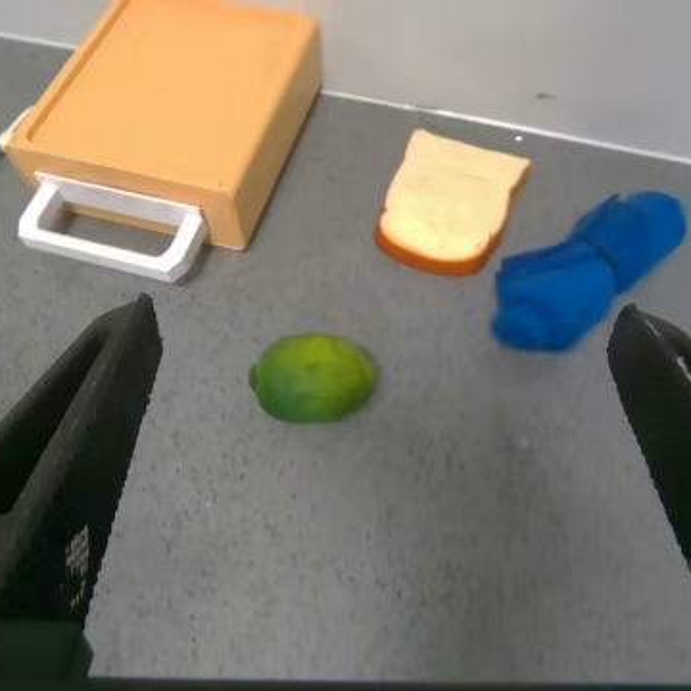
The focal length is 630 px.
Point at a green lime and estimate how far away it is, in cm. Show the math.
Position in the image: (313, 373)
Edge pixels: (250, 378), (375, 378)
Size in pixels = 375 - 250 = 125 px
Real size: about 8.6 cm
Distance = focal length * real size / size in pixels = 630 * 8.6 / 125 = 43.3 cm
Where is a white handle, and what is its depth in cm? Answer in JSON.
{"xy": [62, 190], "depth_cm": 51.7}
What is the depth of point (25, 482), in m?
0.088
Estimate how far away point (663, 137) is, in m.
0.549
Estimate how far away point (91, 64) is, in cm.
53.7
